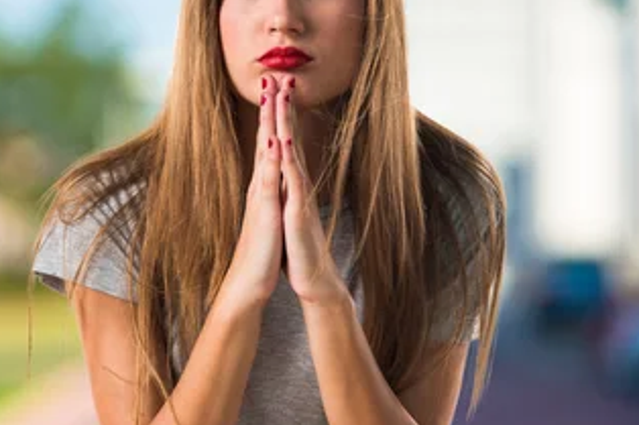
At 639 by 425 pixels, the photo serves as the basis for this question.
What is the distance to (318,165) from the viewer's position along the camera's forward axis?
4.87 ft

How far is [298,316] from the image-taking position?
1.45 meters

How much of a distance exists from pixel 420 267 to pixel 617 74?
59.3 m

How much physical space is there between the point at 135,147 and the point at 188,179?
4.1 inches

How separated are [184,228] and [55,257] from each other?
133 millimetres

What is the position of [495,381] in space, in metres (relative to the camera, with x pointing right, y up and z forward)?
(2.58, -2.48, 23.11)

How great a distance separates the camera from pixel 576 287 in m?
29.8

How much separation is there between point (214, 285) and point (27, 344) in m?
0.24

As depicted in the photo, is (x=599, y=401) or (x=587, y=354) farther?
(x=587, y=354)

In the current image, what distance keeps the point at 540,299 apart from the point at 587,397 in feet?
32.8

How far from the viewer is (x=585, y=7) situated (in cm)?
5776

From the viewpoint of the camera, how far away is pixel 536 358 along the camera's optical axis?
87.1ft

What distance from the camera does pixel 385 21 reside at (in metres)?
1.41

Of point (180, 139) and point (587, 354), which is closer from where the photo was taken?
point (180, 139)

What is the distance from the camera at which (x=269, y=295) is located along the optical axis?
1.36 meters

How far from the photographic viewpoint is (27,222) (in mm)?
66949

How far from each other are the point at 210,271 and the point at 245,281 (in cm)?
9

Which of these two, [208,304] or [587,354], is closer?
[208,304]

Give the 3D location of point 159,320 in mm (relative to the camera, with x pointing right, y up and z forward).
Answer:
(-145, -98, 1418)

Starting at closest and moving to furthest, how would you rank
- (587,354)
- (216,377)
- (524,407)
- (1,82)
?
(216,377) < (524,407) < (587,354) < (1,82)

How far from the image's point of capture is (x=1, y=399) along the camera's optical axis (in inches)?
822

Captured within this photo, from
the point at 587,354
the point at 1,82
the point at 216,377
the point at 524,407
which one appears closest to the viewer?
the point at 216,377

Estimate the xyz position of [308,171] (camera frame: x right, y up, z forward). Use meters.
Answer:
(-0.01, 0.04, 1.46)
